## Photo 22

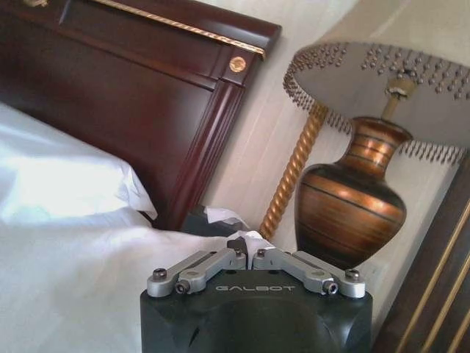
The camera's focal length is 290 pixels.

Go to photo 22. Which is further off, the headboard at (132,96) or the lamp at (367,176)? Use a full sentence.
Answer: Comparing how far the headboard at (132,96) and the lamp at (367,176) are from the camera, the farther is the headboard.
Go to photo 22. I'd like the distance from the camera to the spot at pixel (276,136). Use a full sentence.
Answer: In camera coordinates, the spot at pixel (276,136) has a depth of 91.3cm.
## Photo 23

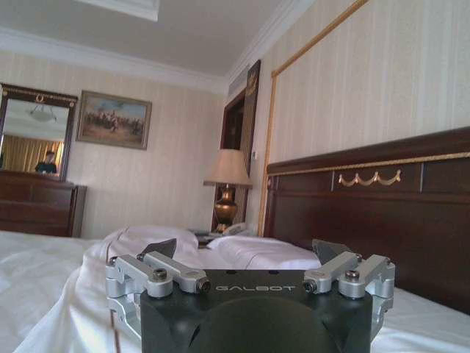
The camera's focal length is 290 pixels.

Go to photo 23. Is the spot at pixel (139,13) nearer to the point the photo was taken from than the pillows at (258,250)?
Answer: no
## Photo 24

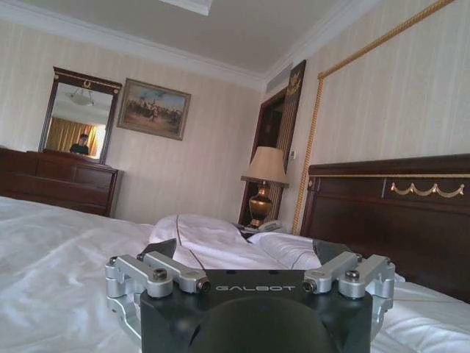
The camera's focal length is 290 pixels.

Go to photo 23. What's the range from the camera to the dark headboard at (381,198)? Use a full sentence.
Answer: The distance from the camera to the dark headboard at (381,198) is 109.5cm.
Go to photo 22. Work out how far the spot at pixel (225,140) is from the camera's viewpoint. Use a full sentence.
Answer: In camera coordinates, the spot at pixel (225,140) has a depth of 89.6cm.
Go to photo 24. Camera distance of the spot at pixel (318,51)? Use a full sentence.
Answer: In camera coordinates, the spot at pixel (318,51) has a depth of 250.4cm.
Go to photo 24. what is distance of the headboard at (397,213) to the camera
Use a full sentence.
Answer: The scene depth at the headboard at (397,213) is 131.5cm.
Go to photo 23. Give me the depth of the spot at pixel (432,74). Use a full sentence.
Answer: The range from the camera to the spot at pixel (432,74) is 99.6cm.
